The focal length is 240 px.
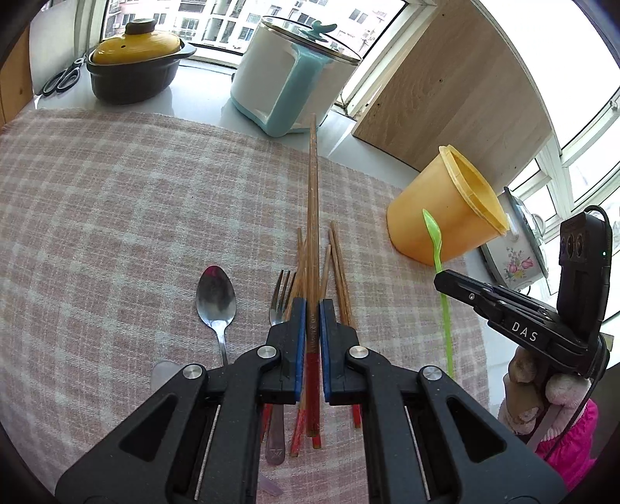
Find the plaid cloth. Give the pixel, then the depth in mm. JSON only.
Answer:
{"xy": [116, 202], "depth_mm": 174}

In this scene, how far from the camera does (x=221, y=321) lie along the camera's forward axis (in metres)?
0.178

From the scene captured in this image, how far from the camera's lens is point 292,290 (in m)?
0.221

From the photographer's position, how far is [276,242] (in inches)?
9.49

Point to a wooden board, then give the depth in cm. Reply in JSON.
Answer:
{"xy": [446, 89], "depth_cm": 34.7}

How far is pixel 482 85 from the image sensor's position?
1.056 ft

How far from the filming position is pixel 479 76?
1.009 ft

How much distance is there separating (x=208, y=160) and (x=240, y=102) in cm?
12.3

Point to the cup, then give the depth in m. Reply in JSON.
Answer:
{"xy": [442, 209], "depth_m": 0.249}

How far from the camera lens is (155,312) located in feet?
0.515

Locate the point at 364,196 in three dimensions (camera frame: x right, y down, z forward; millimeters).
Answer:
(80, -72, 348)

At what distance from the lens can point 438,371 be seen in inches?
2.55

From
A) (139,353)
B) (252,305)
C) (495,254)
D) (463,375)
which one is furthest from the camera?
(495,254)

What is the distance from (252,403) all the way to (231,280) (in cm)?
15.7

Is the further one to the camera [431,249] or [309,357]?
[431,249]

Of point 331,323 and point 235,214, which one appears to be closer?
point 331,323

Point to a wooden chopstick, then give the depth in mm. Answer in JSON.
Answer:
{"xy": [312, 217], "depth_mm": 144}

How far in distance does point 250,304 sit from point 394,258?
0.680 feet

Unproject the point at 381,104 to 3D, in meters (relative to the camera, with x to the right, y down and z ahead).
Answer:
(0.135, -0.267, 0.386)

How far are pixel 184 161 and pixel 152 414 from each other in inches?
10.02

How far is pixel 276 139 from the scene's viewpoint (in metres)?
0.319
